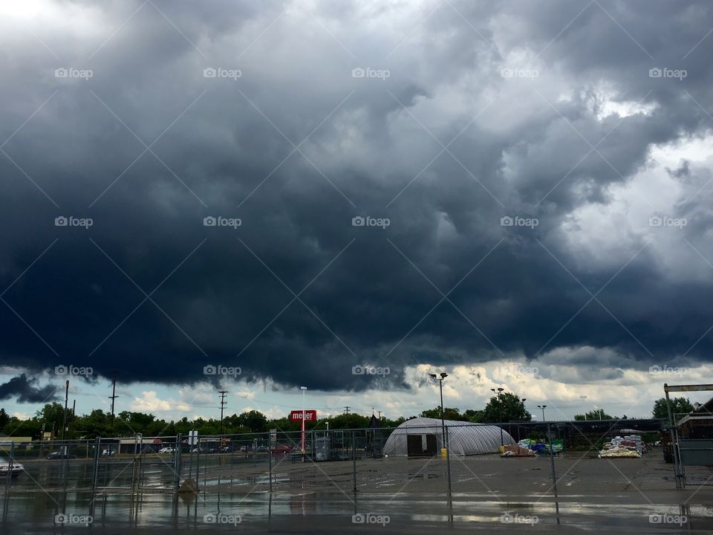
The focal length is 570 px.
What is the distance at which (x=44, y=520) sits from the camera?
14.8 m

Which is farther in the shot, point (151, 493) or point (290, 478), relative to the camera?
point (290, 478)

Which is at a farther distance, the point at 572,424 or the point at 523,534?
the point at 572,424

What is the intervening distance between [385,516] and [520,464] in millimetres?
25104

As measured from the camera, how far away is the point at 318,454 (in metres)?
44.5

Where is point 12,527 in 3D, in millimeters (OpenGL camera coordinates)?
(-8232, -6220, -13734)

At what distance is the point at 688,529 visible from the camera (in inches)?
431

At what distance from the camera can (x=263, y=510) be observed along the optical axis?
15.8 metres

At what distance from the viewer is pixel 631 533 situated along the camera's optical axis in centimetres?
1077

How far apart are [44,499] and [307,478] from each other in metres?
11.2

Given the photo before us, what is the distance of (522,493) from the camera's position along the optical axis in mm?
18141

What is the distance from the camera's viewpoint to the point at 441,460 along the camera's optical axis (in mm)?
45844

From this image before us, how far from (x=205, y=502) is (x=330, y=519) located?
6485 millimetres

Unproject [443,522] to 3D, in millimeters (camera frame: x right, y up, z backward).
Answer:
(1915, -5599, -12578)

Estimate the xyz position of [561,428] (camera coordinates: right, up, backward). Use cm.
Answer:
(763, -597, -2128)

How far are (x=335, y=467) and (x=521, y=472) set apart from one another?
13794 mm

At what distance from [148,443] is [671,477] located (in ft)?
66.2

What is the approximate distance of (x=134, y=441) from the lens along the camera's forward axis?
2278cm

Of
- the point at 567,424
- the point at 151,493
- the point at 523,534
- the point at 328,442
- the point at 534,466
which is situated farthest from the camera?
the point at 328,442

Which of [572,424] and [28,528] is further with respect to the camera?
[572,424]

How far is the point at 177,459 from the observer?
2125cm

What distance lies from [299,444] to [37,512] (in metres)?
50.5

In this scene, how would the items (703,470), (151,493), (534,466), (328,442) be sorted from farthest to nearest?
(328,442), (534,466), (703,470), (151,493)
